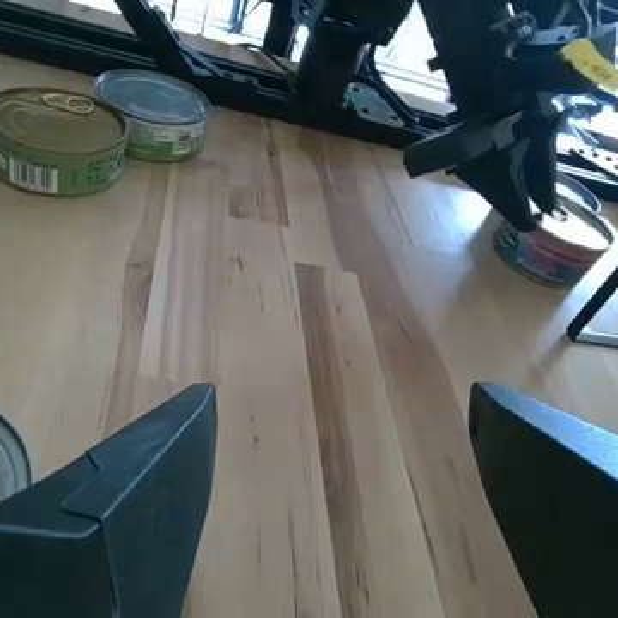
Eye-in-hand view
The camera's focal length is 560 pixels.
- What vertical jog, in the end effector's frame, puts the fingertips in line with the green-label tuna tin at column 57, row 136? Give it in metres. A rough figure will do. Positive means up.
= 0.04
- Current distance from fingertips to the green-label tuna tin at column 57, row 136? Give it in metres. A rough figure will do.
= 0.31
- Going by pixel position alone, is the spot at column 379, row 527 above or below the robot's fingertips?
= below
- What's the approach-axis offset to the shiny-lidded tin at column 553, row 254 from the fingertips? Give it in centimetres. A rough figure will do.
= 32
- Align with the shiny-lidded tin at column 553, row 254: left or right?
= right
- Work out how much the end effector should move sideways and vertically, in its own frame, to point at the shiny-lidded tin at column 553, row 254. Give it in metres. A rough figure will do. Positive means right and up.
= [0.18, -0.05]
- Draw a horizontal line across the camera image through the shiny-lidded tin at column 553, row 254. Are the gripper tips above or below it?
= below
